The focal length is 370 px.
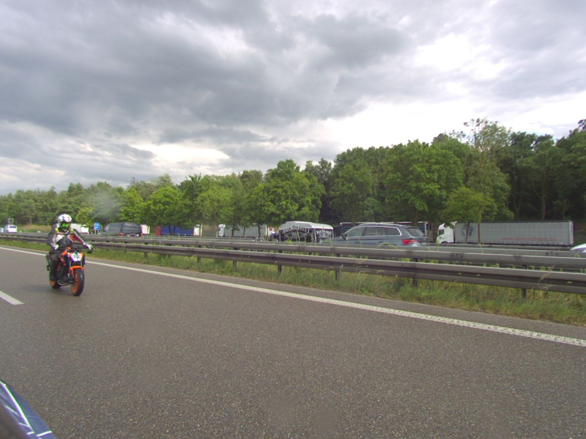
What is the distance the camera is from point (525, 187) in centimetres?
6726

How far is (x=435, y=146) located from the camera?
127ft

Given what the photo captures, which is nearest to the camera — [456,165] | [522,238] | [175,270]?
[175,270]

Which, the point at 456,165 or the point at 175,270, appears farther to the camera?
the point at 456,165

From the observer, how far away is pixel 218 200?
6257 centimetres

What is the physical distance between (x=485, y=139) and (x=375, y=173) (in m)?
38.6

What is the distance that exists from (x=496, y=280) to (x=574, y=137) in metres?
72.0

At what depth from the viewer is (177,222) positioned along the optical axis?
66.9 m

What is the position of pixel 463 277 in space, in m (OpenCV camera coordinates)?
(3.06, 1.02, 6.51)

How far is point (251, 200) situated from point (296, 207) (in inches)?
311

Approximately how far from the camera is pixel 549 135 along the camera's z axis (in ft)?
206

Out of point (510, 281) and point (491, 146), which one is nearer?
point (510, 281)

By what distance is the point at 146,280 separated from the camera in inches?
394

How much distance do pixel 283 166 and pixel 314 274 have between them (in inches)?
1797

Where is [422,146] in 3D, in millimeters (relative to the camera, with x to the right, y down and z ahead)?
(13904, -7581, 38933)

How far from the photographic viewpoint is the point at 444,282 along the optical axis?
7.65 metres

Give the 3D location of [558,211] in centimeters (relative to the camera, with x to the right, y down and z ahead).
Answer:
(4992, -145, 6758)

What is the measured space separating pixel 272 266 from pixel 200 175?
61145 mm

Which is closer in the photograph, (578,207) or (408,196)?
(408,196)

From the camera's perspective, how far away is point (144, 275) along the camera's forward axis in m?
10.8

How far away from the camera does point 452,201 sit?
34.4 meters

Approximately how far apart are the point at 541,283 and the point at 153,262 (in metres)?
12.2

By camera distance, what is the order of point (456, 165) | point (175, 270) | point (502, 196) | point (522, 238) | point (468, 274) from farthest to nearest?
1. point (502, 196)
2. point (522, 238)
3. point (456, 165)
4. point (175, 270)
5. point (468, 274)
